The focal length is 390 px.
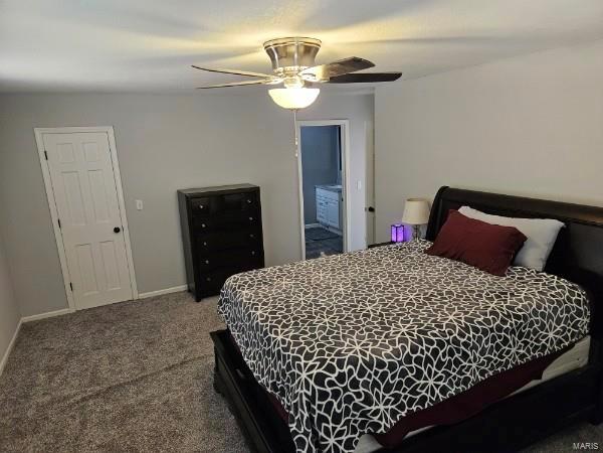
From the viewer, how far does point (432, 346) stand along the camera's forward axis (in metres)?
1.86

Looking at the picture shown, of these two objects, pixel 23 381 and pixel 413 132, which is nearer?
pixel 23 381

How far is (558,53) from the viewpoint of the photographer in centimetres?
263

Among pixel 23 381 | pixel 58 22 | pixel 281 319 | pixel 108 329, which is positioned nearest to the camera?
pixel 58 22

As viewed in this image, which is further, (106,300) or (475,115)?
(106,300)

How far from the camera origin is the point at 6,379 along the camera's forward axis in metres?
3.10

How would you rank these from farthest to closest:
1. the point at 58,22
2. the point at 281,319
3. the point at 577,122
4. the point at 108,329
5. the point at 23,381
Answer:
the point at 108,329 → the point at 23,381 → the point at 577,122 → the point at 281,319 → the point at 58,22

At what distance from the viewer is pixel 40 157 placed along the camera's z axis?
12.8 feet

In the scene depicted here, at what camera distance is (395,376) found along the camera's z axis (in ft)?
5.75

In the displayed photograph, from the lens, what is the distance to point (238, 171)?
15.8 ft

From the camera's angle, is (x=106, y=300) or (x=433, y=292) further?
(x=106, y=300)

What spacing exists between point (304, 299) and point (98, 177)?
9.84 feet

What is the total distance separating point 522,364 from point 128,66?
2989 mm

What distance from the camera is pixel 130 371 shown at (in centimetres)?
310

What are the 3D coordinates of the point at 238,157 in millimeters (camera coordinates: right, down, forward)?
(-766, -840, 4793)

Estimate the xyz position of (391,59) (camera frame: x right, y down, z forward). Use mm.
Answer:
(624, -1155, 2727)

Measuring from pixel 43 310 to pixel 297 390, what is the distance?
370cm

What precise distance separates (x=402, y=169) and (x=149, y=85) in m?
2.61

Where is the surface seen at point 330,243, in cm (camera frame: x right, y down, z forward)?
(48, 28, 664)

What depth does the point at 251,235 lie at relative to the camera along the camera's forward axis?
4.55 m

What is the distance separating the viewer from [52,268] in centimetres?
414

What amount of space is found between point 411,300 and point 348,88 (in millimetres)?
2968

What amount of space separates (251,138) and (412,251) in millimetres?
2545
